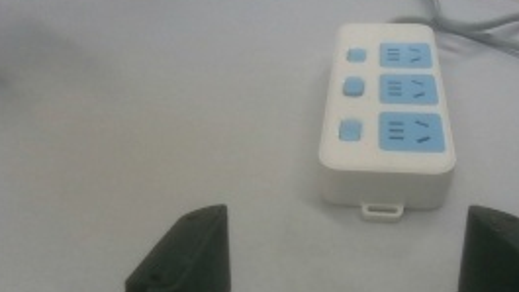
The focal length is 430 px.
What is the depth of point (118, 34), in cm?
39.8
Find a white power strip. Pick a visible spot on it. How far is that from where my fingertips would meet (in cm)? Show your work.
Where the fingertips would meet: pixel (342, 230), depth ≈ 11.2 cm
White power strip: pixel (386, 151), depth ≈ 22.1 cm
Forward = object depth − fingertip depth = 22.1 − 11.2 = 10.9 cm
Right of the fingertips ≈ 3.2 cm
Down from the fingertips ≈ -3.4 cm
Total distance = √(forward² + right² + down²) = √(10.9² + 3.2² + (-3.4)²) = 11.9 cm
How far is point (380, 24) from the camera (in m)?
0.321
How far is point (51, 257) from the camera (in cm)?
22.2
